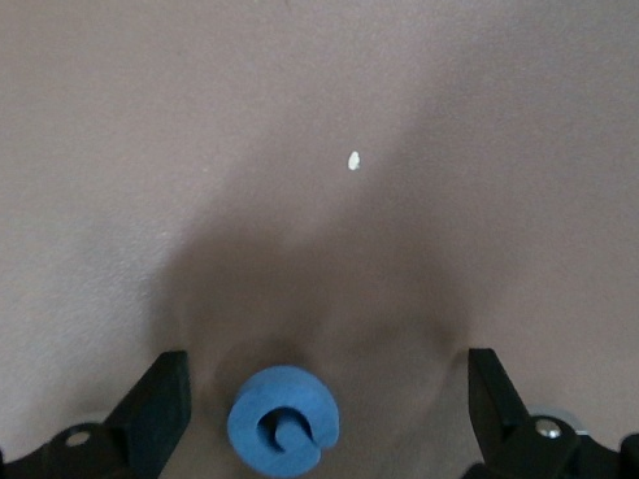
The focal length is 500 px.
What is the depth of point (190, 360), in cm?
15.5
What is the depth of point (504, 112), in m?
0.144
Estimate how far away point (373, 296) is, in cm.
15.2
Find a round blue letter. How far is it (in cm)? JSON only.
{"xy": [282, 434], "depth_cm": 15.0}
